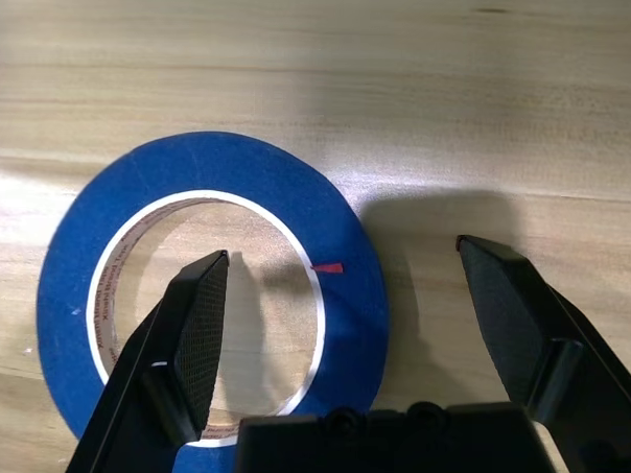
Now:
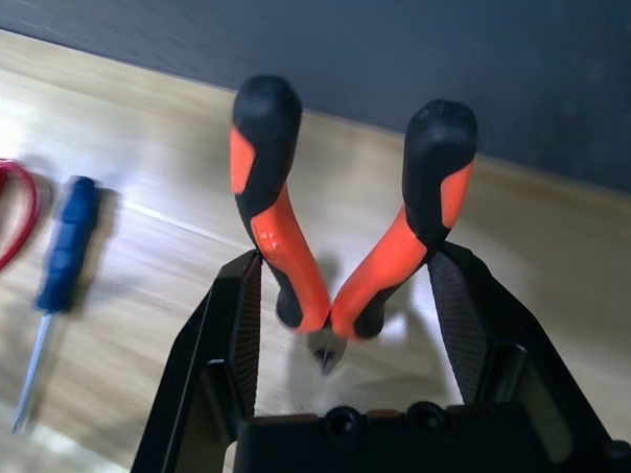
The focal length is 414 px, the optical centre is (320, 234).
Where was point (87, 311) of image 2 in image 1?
out of view
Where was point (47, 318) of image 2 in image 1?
out of view
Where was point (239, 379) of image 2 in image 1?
on the gripper
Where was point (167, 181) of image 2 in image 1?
out of view
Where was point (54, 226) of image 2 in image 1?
out of view
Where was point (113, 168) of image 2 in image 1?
out of view
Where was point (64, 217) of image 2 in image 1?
out of view
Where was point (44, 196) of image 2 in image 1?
out of view
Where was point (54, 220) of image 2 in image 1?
out of view
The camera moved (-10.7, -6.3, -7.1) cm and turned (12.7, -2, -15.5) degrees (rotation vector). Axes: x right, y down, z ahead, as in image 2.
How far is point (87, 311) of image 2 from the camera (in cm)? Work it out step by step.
Same point in image 1: out of view, so can't triangulate
Depth by eye ≈ 24.3 cm
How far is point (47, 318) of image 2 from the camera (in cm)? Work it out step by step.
Same point in image 1: out of view, so can't triangulate
Depth by eye ≈ 24.0 cm
